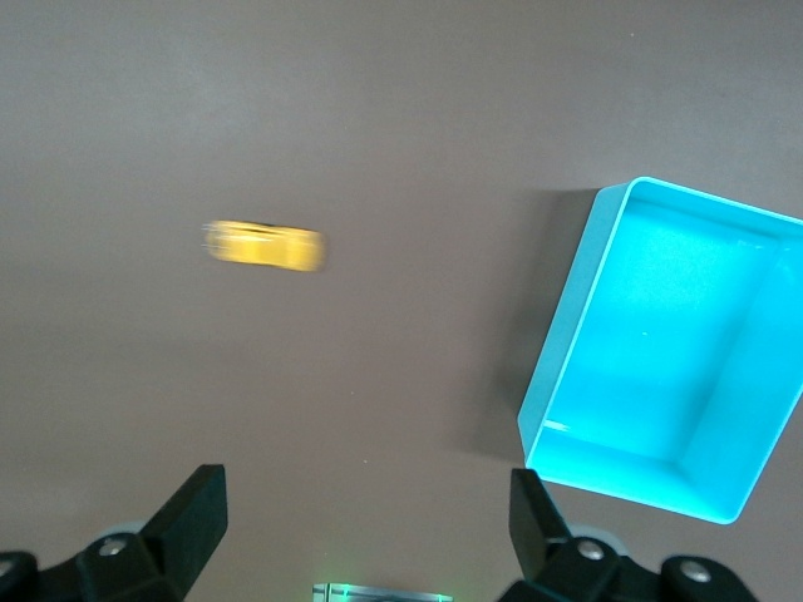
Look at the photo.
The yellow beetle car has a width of 4.6cm.
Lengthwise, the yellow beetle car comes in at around 13.8cm.
